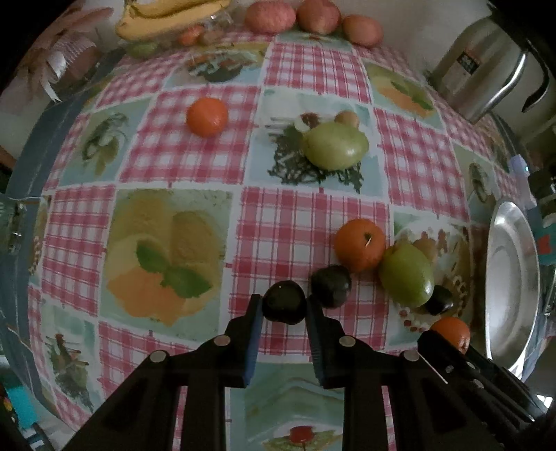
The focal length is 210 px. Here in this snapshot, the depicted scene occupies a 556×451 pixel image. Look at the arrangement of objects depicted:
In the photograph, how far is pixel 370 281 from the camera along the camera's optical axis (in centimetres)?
15.1

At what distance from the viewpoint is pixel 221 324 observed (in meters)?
0.137

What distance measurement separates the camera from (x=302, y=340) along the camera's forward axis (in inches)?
5.49

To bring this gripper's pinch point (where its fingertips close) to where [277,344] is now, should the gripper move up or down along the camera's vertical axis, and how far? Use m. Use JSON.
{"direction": "down", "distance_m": 0.035}

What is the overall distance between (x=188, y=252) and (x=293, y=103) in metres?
0.168

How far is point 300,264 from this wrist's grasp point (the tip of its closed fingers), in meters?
0.031

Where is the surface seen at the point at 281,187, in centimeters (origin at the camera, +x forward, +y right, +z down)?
(16.0, 0.0, -4.3)

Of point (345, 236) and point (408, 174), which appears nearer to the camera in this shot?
point (345, 236)

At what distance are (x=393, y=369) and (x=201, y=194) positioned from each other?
0.533 feet

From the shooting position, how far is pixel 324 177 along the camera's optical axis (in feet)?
0.538

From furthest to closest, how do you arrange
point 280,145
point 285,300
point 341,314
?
point 280,145, point 341,314, point 285,300

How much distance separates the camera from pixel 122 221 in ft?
0.472

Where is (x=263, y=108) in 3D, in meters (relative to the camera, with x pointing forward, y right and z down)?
(0.174, -0.017, -0.130)

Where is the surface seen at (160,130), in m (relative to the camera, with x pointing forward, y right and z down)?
(0.162, -0.118, -0.110)

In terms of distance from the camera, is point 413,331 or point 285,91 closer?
point 413,331

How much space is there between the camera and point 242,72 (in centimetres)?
18.1

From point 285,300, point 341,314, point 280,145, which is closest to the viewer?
point 285,300

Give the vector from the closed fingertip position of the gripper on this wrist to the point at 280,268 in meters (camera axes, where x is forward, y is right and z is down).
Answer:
(0.018, -0.001, -0.018)

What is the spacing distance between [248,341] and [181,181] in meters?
0.135

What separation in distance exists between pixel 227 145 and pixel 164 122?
8.0cm

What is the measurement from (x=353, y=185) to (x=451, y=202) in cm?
12.5

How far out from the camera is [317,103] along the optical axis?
0.179 m

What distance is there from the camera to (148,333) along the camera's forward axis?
12.9 cm

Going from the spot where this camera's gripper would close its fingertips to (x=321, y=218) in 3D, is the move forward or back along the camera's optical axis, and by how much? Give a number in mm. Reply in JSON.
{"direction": "forward", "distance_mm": 27}

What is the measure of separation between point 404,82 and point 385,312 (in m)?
0.312

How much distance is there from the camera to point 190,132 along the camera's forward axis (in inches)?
6.44
